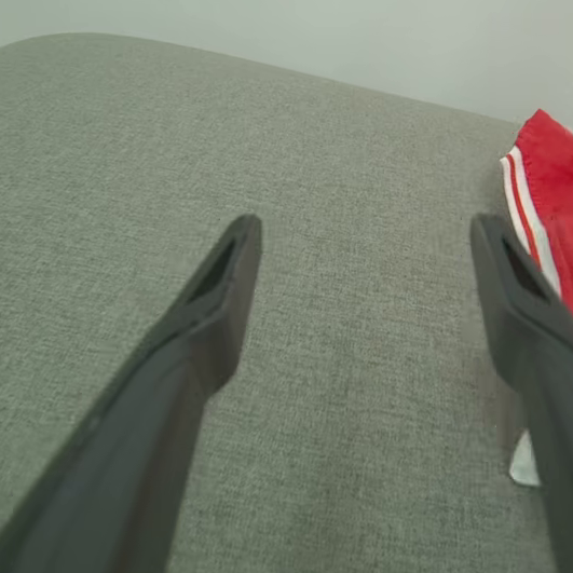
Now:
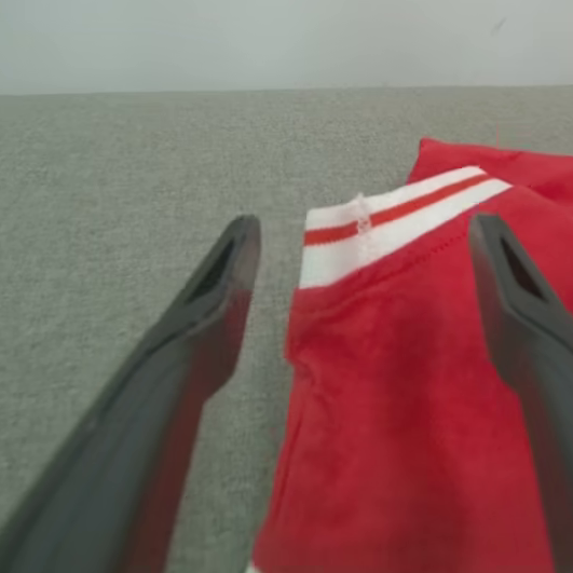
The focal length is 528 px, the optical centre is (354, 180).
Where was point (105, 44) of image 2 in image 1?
[312, 45]
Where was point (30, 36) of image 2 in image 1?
[264, 27]
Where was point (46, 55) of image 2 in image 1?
[270, 43]
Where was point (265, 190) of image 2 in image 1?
[422, 157]
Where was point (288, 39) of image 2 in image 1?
[448, 73]
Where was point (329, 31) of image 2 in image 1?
[482, 75]
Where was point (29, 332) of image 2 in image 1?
[282, 179]
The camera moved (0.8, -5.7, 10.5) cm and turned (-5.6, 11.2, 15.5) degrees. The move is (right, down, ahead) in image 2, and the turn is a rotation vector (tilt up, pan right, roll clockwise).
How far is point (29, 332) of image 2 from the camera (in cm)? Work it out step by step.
Match in image 1: (282, 179)
Lens distortion: small
Corrected for the turn = (282, 179) rotated by (5.6, -11.2, -15.5) degrees = (169, 161)
Disparity in y = 161 − 332 = -171 px
Pixels from centre = 161 − 180 = -19 px
Depth = (focal length × move down − pixels from centre × move ahead) / disparity = (528 × (-5.7) − (-19) × 10.5) / (-171) = (-3009.6 − (-199.5)) / (-171) = -2810.1 / (-171) = 16.4 cm
